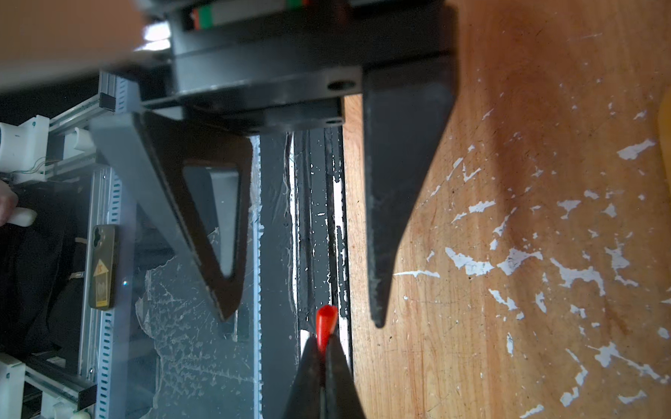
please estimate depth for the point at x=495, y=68 Roughly 23.7 cm.
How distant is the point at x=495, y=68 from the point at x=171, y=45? Close to 27.0 cm.
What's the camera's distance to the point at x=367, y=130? About 7.0 cm from the camera.
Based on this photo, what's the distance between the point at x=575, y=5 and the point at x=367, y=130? ~27.9 cm
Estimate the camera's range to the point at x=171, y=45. 6.1 cm or so.
